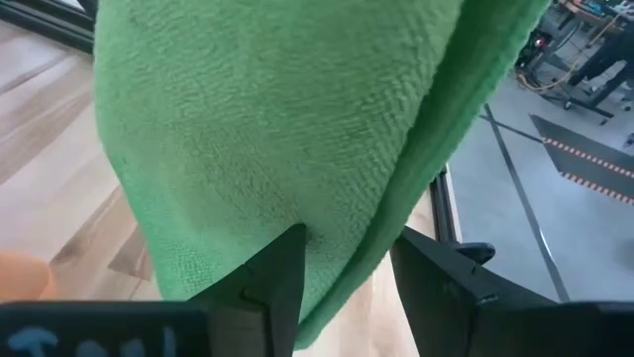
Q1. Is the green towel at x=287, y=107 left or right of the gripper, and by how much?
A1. Roughly 0.019 m left.

